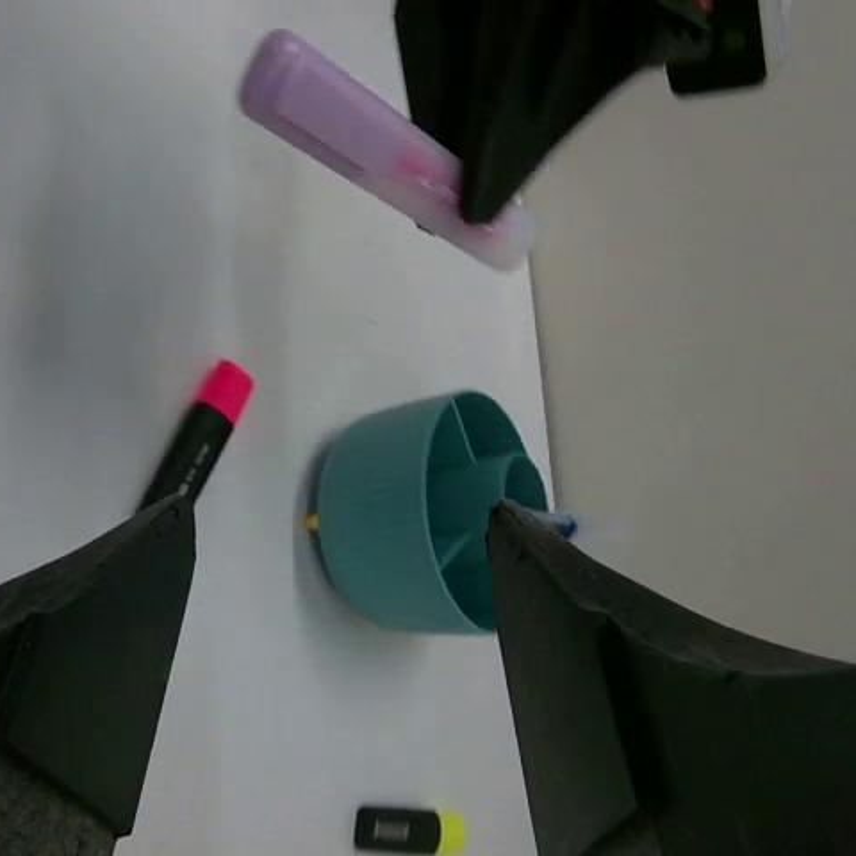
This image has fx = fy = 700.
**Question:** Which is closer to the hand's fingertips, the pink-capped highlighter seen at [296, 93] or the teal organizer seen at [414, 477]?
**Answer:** the pink-capped highlighter

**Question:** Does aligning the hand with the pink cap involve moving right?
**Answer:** no

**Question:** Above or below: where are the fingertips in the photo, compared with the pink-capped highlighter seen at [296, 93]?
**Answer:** below

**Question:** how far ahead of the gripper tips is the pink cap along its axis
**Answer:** ~7.0 inches

